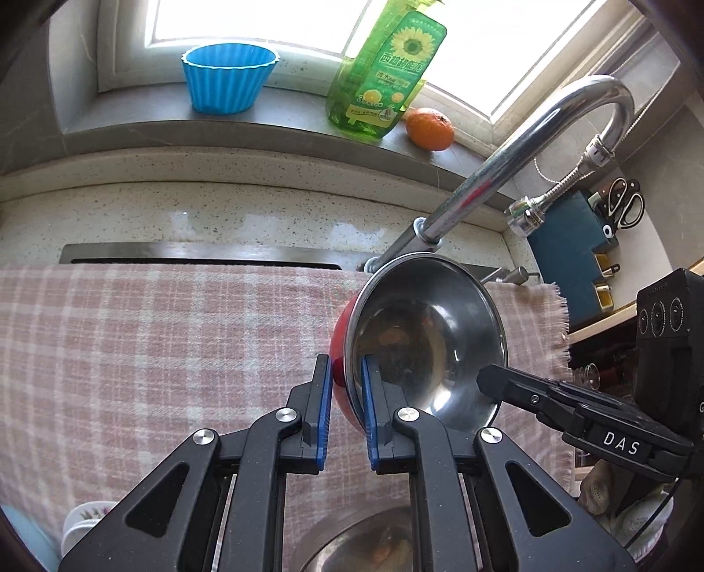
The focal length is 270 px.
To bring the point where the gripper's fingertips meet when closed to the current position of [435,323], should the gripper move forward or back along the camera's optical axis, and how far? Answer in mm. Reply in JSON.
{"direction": "forward", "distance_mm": 39}

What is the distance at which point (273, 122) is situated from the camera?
25.8cm

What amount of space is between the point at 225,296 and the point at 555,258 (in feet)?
1.843

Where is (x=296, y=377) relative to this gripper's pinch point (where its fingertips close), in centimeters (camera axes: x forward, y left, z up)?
(8.4, 4.2, -3.6)

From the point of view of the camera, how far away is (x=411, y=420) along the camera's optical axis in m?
0.075

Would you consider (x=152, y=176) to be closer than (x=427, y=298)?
No

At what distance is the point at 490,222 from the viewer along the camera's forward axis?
466 millimetres

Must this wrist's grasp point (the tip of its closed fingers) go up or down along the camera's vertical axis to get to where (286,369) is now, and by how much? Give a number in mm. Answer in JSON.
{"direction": "down", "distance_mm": 29}

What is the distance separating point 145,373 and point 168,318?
5.1cm

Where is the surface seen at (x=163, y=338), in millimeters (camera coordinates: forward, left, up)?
(183, 152, -37)

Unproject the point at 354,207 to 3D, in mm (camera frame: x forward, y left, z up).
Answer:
(365, -10, 119)

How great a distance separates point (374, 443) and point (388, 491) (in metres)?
0.192

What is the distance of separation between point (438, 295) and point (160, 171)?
33.6 cm

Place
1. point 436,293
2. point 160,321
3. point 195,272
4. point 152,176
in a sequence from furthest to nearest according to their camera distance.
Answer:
point 152,176
point 195,272
point 160,321
point 436,293

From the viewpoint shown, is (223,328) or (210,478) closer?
(210,478)

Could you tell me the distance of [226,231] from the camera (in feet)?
0.909

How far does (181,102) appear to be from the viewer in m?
0.222

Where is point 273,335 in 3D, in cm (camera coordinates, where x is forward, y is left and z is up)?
(22.3, 6.3, -3.7)

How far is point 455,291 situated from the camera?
16.1 cm

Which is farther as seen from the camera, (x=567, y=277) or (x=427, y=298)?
(x=567, y=277)

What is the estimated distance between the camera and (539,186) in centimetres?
41.7

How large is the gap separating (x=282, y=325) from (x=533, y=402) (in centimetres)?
19.8

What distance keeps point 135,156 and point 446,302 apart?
0.360 meters

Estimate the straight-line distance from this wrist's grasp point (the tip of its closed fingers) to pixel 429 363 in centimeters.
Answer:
6.7

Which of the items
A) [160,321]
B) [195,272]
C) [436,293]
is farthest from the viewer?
[195,272]

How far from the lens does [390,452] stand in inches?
2.65

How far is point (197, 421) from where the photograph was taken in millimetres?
168
